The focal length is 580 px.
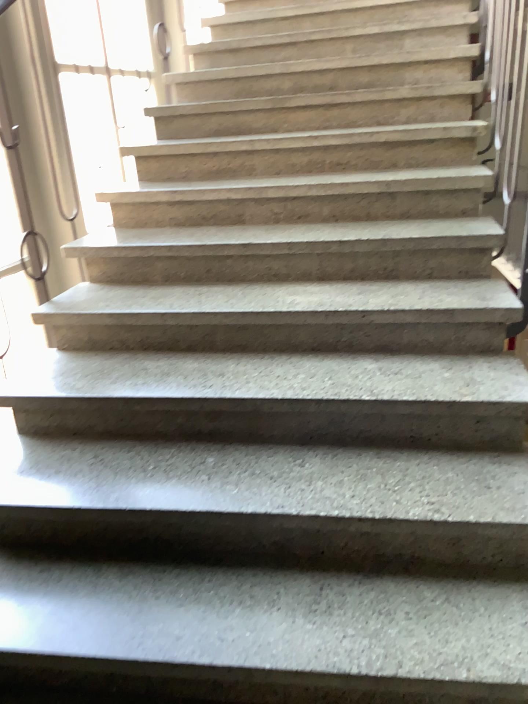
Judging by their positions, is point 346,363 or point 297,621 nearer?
point 297,621

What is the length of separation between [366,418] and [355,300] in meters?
0.39

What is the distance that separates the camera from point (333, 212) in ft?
6.86

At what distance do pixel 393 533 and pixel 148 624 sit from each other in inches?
23.2

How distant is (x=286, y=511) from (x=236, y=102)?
2046 mm

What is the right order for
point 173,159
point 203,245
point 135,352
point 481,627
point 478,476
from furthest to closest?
point 173,159 > point 203,245 > point 135,352 > point 478,476 > point 481,627

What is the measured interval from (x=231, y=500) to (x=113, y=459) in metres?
0.33

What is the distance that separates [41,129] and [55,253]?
0.54 m

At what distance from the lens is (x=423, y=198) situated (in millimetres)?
2109

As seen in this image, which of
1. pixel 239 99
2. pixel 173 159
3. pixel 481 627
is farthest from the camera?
pixel 239 99

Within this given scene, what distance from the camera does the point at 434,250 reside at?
6.36 feet

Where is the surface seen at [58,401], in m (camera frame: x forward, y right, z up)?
(1.67, -0.59, -0.16)

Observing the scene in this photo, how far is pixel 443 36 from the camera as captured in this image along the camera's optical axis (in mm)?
2834

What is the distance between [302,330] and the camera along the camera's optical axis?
1.80 metres

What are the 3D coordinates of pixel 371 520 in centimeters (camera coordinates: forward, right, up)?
(140, 26, -42)

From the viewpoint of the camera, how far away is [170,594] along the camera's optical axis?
127 centimetres

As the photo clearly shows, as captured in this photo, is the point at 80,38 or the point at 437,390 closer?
the point at 437,390

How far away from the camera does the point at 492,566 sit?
129cm

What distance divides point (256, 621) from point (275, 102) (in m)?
2.25

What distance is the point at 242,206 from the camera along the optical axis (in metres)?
2.14

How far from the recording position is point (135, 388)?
168 centimetres

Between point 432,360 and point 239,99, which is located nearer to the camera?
point 432,360

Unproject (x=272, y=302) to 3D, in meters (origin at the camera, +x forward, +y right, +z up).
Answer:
(1.83, 0.03, 0.13)
